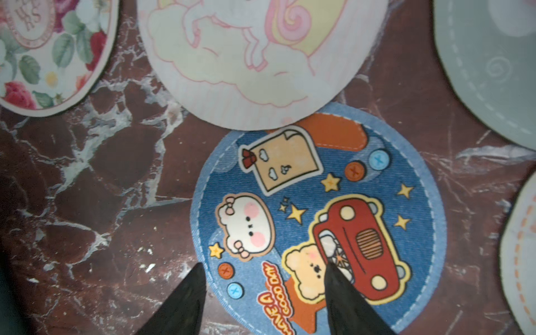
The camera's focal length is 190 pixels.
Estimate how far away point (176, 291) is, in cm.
7.5
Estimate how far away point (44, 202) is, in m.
0.183
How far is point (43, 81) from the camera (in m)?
0.167
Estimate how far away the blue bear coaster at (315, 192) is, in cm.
13.7
